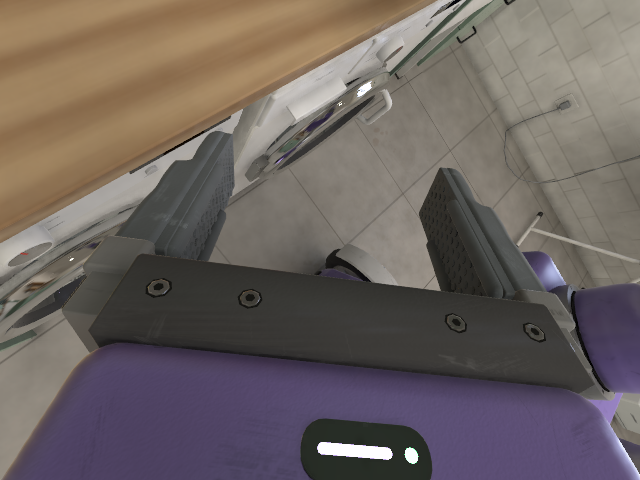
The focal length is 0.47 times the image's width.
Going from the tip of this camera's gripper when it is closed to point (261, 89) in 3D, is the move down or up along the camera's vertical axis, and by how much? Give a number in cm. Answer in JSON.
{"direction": "up", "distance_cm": 13.0}

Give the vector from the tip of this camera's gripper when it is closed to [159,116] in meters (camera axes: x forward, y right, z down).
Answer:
(0.135, -0.154, -0.083)

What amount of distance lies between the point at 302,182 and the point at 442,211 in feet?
3.993

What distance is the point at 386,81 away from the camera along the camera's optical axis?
749 millimetres

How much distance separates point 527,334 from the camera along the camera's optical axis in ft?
0.217

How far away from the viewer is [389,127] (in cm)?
154.7

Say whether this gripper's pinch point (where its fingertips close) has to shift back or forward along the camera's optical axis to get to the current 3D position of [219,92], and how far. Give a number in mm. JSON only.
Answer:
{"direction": "forward", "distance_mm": 160}

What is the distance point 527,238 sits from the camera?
1901 millimetres

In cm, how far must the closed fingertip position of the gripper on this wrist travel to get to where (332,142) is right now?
132.0

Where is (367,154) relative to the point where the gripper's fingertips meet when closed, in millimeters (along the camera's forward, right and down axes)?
(1325, 219, -376)

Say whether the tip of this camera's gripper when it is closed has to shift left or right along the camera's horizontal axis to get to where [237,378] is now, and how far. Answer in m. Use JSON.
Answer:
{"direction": "left", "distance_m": 0.020}

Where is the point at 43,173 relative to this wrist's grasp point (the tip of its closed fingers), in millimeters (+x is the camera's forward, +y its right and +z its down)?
(96, -226, -22)

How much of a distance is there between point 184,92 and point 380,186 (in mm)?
1268

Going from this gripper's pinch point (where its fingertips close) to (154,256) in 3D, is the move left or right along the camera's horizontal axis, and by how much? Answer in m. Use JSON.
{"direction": "left", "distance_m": 0.042}

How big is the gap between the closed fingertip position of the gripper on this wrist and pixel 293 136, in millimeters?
569

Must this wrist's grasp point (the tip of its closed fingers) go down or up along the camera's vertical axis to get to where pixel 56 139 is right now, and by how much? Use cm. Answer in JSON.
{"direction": "up", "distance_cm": 5.1}

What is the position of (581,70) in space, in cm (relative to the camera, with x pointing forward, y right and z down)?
(151.8, 127.9, -82.9)

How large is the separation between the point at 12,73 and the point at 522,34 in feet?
6.827

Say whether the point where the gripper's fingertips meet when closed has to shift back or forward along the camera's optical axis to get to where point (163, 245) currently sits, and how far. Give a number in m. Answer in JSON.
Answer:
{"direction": "back", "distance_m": 0.068}

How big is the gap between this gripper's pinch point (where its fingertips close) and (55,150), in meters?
0.246
